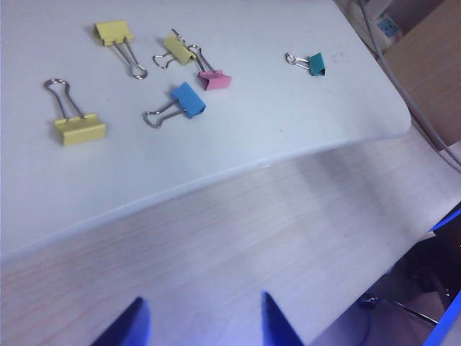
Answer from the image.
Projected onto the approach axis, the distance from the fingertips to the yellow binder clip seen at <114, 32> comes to 7.9 in.
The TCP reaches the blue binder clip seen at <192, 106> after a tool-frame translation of 1.0 in left, 0.1 in up and 7.1 in forward.
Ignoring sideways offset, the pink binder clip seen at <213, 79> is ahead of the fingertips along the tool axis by 8.3 in.
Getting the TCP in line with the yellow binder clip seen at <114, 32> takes 3.3 in left and 2.1 in up.
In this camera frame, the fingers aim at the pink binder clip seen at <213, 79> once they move up.
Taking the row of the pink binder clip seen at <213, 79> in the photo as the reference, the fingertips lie below it.
